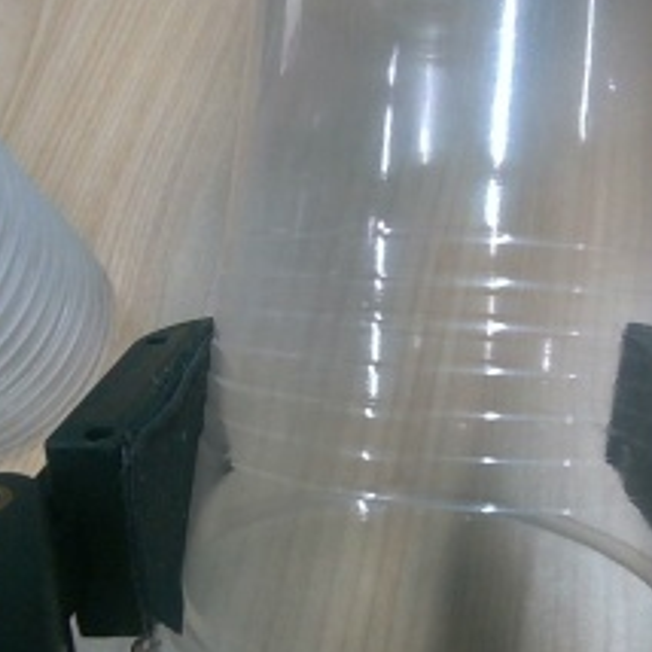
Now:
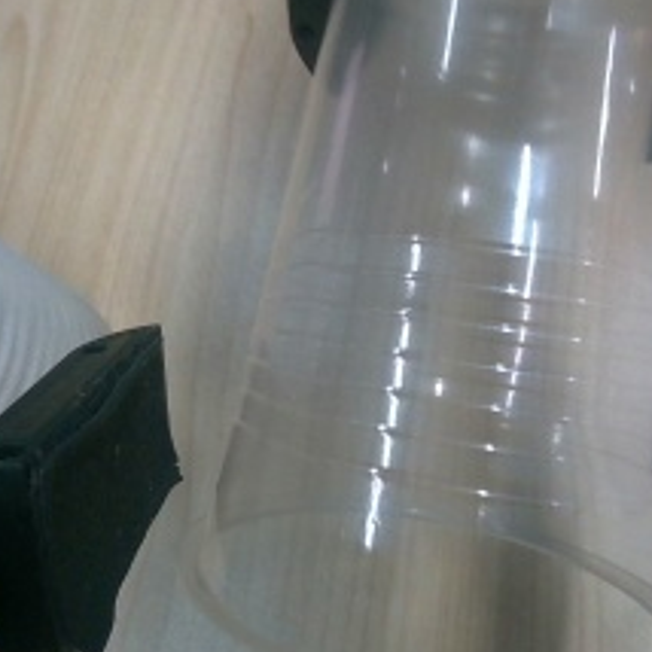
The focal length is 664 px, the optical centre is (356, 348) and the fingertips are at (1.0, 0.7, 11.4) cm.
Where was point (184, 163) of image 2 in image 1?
[203, 119]
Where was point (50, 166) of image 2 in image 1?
[57, 109]
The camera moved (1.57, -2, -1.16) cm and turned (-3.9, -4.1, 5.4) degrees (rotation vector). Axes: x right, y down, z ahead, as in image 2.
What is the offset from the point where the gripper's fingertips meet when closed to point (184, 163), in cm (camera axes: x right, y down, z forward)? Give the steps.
Match in image 1: (203, 119)
Lens distortion: small
With the camera's turn undone = (203, 119) rotated by (3.9, 4.1, -5.4) degrees = (226, 85)
Disparity in y = 85 - 163 = -78 px
Pixels from centre = 85 - 348 = -263 px
Depth = (focal length * move down - pixels from centre * move ahead) / disparity = (664 * (-2) - (-263) * (-1.16)) / (-78) = (-1328 - 305.08) / (-78) = -1633.08 / (-78) = 20.9 cm
Right of the camera = (x - centre x) * depth / focal length = (184 - 356) * 20.9 / 664 = -5.4 cm
Down from the camera = (y - centre y) * depth / focal length = (163 - 348) * 20.9 / 664 = -5.8 cm
From the fingertips = (right, down, depth) - fingertips = (-5.4, -5.8, 20.9) - (1.0, 0.7, 11.4) = (-6.4, -6.5, 9.5) cm
Is that point where the fingertips would close? no
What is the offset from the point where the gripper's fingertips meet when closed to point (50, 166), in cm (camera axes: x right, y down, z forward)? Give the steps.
Match in image 1: (57, 109)
Lens distortion: small
With the camera's turn undone = (57, 109) rotated by (3.9, 4.1, -5.4) degrees = (83, 92)
Disparity in y = 92 - 166 = -74 px
Pixels from centre = 92 - 348 = -256 px
Depth = (focal length * move down - pixels from centre * move ahead) / disparity = (664 * (-2) - (-256) * (-1.16)) / (-74) = (-1328 - 296.96) / (-74) = -1624.96 / (-74) = 22.0 cm
Right of the camera = (x - centre x) * depth / focal length = (50 - 356) * 22.0 / 664 = -10.1 cm
Down from the camera = (y - centre y) * depth / focal length = (166 - 348) * 22.0 / 664 = -6.0 cm
From the fingertips = (right, down, depth) - fingertips = (-10.1, -6.0, 22.0) - (1.0, 0.7, 11.4) = (-11.1, -6.7, 10.6) cm
Is that point where the fingertips would close? no
